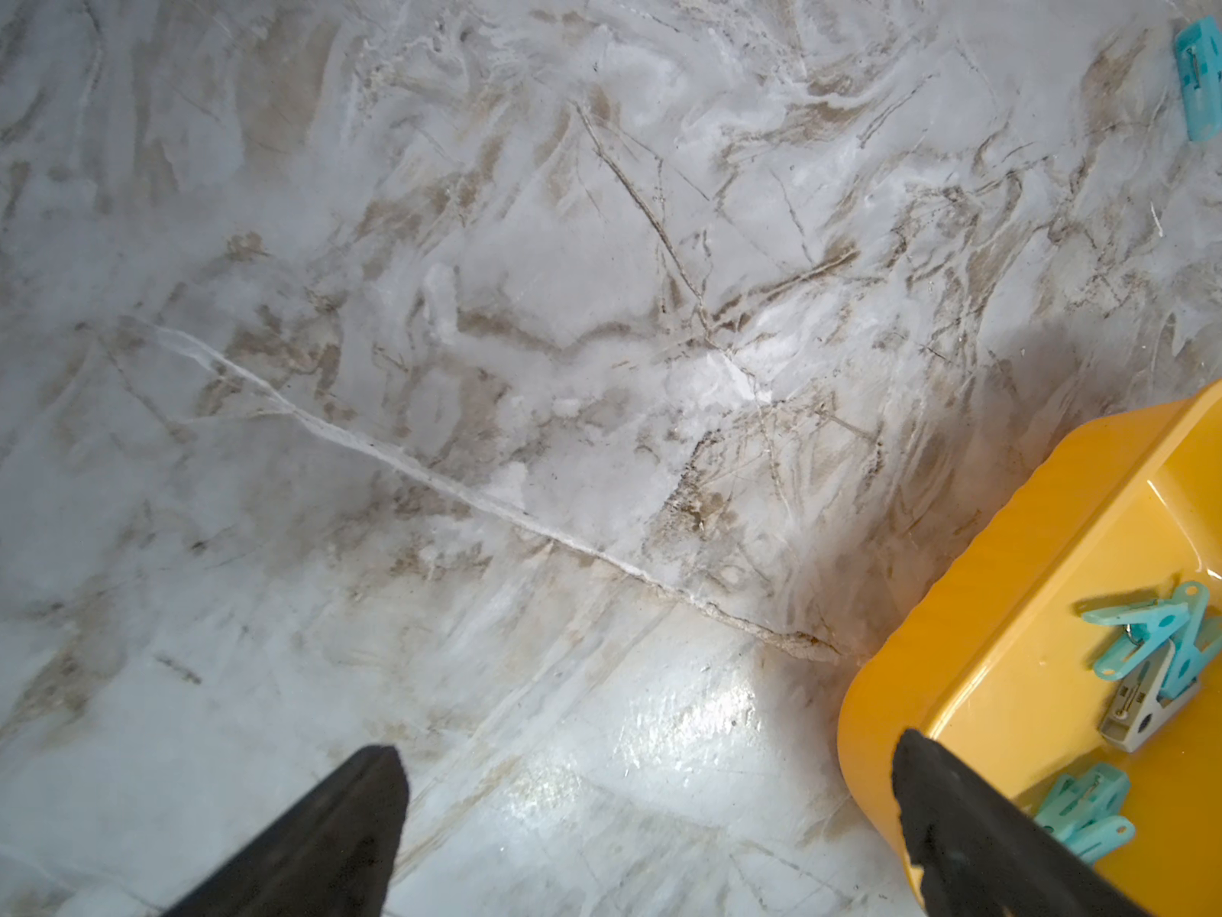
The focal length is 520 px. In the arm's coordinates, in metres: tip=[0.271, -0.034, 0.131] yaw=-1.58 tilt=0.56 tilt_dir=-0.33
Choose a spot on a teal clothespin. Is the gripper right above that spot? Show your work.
Teal clothespin: pixel (1220, 103)
Spot straight below the gripper: (594, 624)
Error right in the picture ≈ 0.326 m
Error up in the picture ≈ 0.242 m
Picture right, in the arm's axes = (cos(yaw), sin(yaw)) = (cos(-1.58), sin(-1.58)) = (-0.009, -1.000)
Picture up, in the arm's axes = (-sin(yaw), cos(yaw)) = (1.000, -0.009)
Move = error right × picture right + error up × picture up = 0.326 × (-0.009, -1.000) + 0.242 × (1.000, -0.009) = (0.239, -0.328) m
New position = tip + move = (0.271, -0.034) + (0.239, -0.328) = (0.510, -0.362) m
Distance to move = √(0.239² + (-0.328)²) = 0.406 m
Lined up (within 0.02 m)? 0.406 ≥ 0.02, so no
